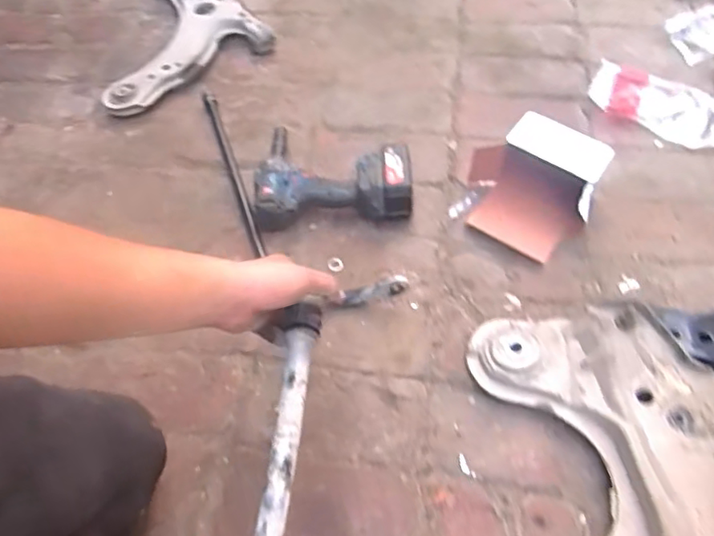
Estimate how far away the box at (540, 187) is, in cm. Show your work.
Edge pixels: (571, 127), (513, 249)
Physical size across the view ~ 20.5 cm
Size in the image = sqrt((571 - 513)**2 + (249 - 127)**2) = 135 px
Focal length ~ 600 px
Distance = focal length * physical size / size in the image = 600 * 20.5 / 135 = 91.1 cm
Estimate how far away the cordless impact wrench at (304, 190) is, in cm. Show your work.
Edge pixels: (253, 178), (412, 178)
Physical size across the view ~ 26.0 cm
Size in the image = 412 - 253 = 159 px
Distance = focal length * physical size / size in the image = 600 * 26.0 / 159 = 98.1 cm
